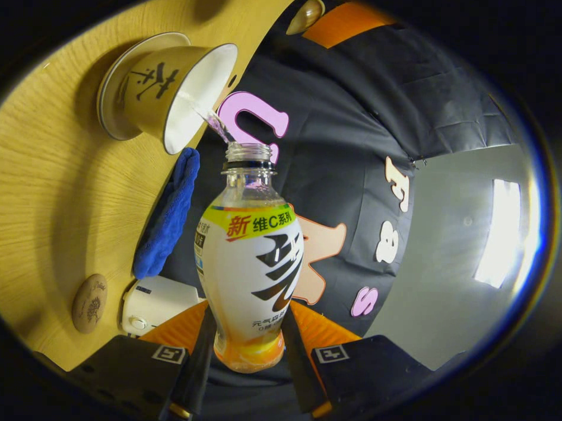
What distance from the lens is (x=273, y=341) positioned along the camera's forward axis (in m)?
0.10

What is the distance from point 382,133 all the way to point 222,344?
1.23 metres

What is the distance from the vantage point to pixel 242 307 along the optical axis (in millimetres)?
83

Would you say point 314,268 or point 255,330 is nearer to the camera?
point 255,330

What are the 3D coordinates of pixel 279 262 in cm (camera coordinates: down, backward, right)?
(2.6, -8.2, 0.0)

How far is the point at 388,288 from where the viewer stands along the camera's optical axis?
1.00m

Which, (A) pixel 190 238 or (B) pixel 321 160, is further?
(B) pixel 321 160

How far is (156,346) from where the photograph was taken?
0.05 metres

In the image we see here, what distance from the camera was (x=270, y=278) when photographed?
0.08 metres

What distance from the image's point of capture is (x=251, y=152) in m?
0.09

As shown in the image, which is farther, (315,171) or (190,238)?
(315,171)

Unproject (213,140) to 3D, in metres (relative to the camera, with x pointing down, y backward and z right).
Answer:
(-0.280, -0.588, -0.223)

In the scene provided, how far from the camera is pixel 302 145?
78.4 centimetres

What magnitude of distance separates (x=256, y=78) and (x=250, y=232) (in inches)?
36.12

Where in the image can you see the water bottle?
(251,264)

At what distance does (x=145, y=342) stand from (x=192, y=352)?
25mm

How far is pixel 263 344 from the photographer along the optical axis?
0.10 metres

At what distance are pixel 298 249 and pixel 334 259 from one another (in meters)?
0.76
